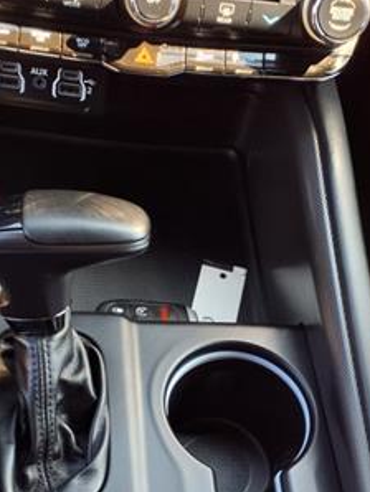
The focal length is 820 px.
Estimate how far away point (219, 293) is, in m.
0.540
